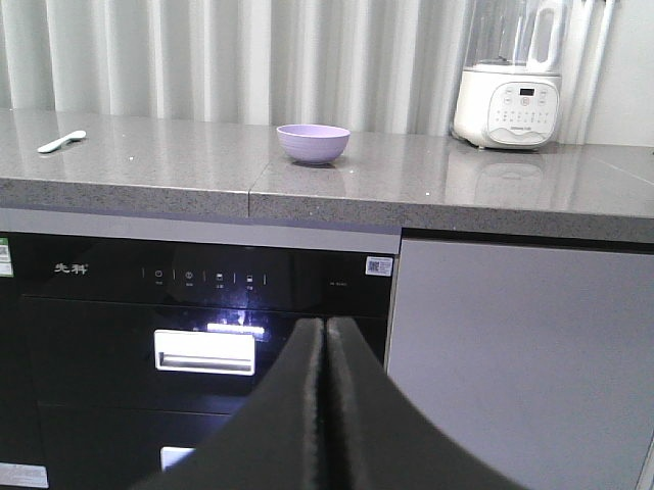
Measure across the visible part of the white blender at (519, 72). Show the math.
True size ≈ 21.7 cm
Edge pixels: (464, 66), (560, 78)
Apparent size = sqrt((560 - 464)^2 + (78 - 66)^2) = 97 px
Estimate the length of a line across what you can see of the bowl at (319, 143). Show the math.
True size ≈ 11.8 cm
Edge pixels: (280, 143), (346, 143)
Apparent size = 346 - 280 = 66 px
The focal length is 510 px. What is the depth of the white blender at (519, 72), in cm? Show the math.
Distance from the camera = focal length * true size / apparent size = 510 * 21.7 / 97 = 114.1 cm
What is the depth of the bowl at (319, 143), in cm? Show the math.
Distance from the camera = focal length * true size / apparent size = 510 * 11.8 / 66 = 91.2 cm
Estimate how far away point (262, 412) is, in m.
0.079
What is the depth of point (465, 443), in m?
0.893
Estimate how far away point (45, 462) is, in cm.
95.2
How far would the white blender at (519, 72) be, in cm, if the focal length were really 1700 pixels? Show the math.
Distance from the camera = focal length * true size / apparent size = 1700 * 21.7 / 97 = 380.3 cm
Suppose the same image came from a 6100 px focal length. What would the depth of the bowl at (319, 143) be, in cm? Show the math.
Distance from the camera = focal length * true size / apparent size = 6100 * 11.8 / 66 = 1090.6 cm
